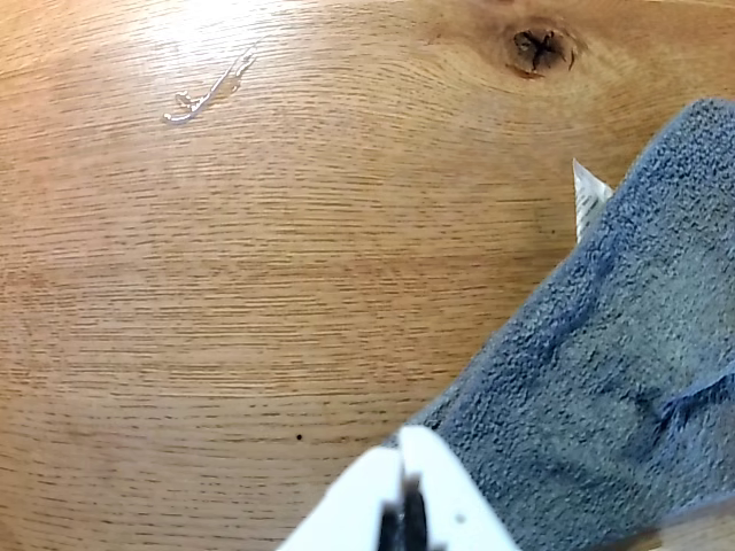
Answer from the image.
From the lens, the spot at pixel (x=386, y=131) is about 144 mm away.
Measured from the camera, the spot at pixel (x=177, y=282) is 133 mm away.
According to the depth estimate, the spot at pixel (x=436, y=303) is 132 mm from the camera.
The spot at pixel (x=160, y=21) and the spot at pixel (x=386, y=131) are 89 mm apart.
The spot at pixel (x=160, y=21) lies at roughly 154 mm from the camera.
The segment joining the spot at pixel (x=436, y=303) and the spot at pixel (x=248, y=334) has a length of 48 mm.
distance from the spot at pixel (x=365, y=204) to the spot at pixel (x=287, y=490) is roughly 77 mm
